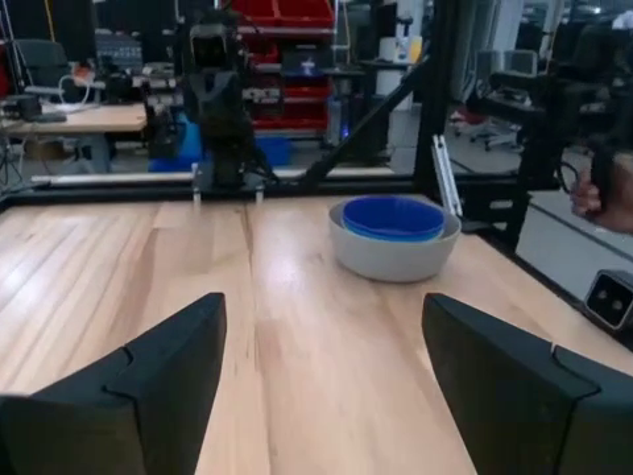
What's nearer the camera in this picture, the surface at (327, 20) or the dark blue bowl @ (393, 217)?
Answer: The nearer one is the dark blue bowl @ (393, 217).
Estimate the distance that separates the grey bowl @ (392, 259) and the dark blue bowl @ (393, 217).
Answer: Straight line: 0.11m.
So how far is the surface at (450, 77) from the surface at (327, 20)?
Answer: It's about 3.66m.
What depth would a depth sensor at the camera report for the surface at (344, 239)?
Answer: Roughly 0.49m from the viewpoint.
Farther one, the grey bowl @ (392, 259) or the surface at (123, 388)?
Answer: My answer is the grey bowl @ (392, 259).
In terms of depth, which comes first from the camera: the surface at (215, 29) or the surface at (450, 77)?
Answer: The nearer one is the surface at (215, 29).
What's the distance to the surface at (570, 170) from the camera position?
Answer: Approximately 0.85m.
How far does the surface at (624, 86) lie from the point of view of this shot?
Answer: Estimated at 0.66m.
